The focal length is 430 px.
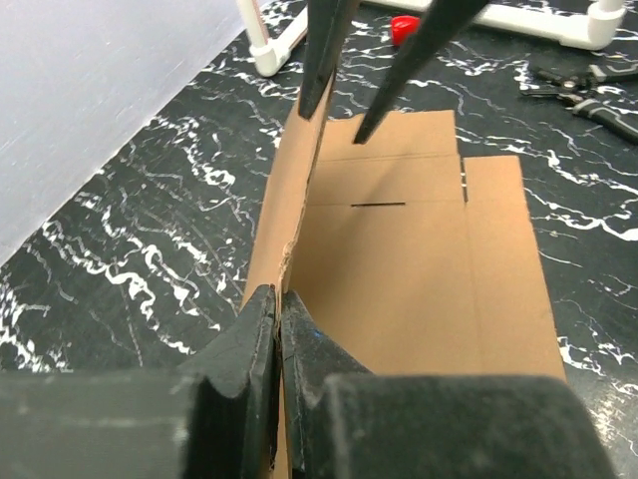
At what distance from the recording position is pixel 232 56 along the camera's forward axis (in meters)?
0.667

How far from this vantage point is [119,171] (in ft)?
1.928

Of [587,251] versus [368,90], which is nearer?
[587,251]

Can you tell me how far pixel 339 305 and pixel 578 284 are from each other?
21.6 cm

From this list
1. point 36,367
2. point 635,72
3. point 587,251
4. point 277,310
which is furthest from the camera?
point 635,72

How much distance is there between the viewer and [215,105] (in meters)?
0.619

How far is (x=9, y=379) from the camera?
31 mm

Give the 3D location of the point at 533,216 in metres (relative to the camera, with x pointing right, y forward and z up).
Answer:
(0.213, 0.446, 0.023)

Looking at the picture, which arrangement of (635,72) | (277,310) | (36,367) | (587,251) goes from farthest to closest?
(635,72) > (36,367) > (587,251) > (277,310)

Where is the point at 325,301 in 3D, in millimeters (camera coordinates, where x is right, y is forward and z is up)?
(6, 429, -62)

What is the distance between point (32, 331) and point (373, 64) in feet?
1.817

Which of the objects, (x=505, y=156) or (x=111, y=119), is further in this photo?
(x=111, y=119)

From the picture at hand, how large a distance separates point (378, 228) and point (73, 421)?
0.441 metres

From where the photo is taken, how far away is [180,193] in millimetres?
546

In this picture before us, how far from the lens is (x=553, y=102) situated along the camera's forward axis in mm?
510

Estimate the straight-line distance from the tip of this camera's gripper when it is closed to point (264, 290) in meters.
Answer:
0.015

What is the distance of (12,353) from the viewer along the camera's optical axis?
0.471m

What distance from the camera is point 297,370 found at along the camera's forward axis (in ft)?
0.255

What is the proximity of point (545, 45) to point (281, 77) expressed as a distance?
34.1 cm

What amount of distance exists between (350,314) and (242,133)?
30.1cm

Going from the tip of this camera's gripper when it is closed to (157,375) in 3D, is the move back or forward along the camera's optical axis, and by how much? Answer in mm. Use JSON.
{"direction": "back", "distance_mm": 116}

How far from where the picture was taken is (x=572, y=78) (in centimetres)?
51.2

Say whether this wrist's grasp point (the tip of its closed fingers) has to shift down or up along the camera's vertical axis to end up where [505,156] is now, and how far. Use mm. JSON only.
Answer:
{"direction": "up", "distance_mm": 110}

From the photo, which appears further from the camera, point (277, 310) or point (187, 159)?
point (187, 159)

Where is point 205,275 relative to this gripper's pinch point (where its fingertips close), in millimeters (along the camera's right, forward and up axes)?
(-114, 330, -22)

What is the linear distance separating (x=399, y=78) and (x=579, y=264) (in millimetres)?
340

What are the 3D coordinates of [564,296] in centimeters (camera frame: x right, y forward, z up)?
(21.9, 40.1, -5.1)
